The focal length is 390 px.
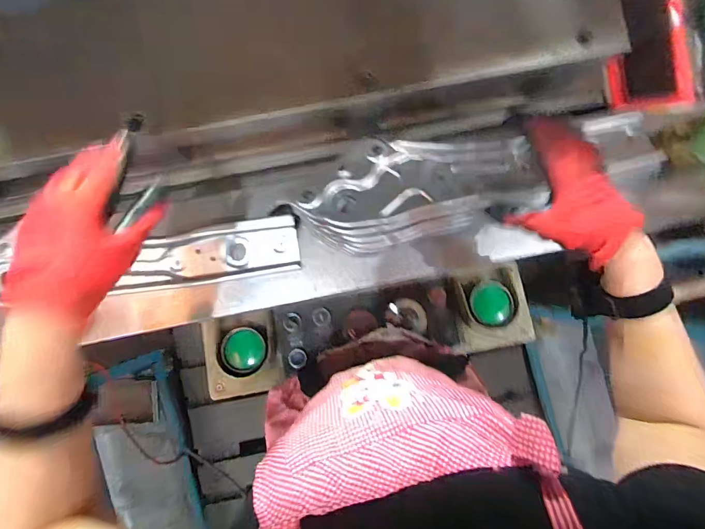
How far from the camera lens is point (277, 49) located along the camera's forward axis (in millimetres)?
616

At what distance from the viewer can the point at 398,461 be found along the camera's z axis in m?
0.260

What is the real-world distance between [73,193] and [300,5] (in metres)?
0.463

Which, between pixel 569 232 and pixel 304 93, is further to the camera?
pixel 304 93

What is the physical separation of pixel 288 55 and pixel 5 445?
59.4cm

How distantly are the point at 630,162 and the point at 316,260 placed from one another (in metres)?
0.428

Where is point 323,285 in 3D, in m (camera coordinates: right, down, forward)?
(-0.040, 0.030, 0.545)

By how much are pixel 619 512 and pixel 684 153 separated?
0.432m

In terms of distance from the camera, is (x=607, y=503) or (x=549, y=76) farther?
(x=549, y=76)

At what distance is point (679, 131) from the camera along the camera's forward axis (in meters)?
0.493

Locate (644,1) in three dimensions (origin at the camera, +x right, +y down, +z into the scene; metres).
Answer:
(0.416, -0.374, 0.557)

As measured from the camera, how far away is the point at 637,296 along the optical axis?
36.1cm

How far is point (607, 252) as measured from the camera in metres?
0.354

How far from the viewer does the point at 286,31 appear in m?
0.604

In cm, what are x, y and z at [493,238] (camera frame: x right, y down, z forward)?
(22.3, -4.1, 61.8)

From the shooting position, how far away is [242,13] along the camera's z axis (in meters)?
0.579

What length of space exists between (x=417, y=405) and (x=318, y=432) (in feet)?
0.261

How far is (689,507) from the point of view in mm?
288

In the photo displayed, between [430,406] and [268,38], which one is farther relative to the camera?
[268,38]

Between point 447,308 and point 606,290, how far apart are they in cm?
31.4

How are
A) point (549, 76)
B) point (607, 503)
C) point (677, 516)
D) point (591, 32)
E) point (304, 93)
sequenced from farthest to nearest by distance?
point (304, 93), point (549, 76), point (591, 32), point (607, 503), point (677, 516)

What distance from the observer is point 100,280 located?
0.304 meters

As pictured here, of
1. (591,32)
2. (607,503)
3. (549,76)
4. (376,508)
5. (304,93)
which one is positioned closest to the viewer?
(607,503)
